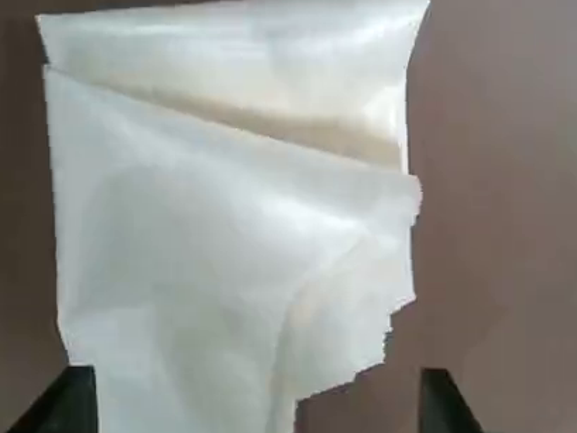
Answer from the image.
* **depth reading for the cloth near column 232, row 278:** 24.0 cm
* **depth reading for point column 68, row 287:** 22.7 cm
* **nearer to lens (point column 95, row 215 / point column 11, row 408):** point column 95, row 215
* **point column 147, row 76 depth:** 22.5 cm
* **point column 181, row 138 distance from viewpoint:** 21.8 cm
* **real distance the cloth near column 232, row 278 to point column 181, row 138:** 6.5 cm
